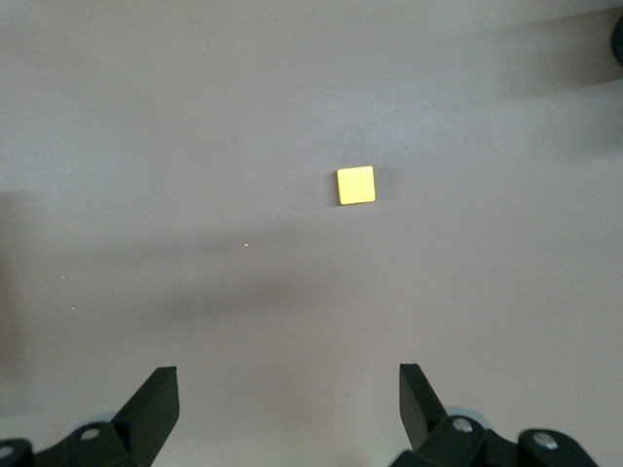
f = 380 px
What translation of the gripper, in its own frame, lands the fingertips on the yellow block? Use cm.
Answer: To touch the yellow block, the robot must shift its gripper 7.3 cm to the right, 8.6 cm up and 37.6 cm forward.
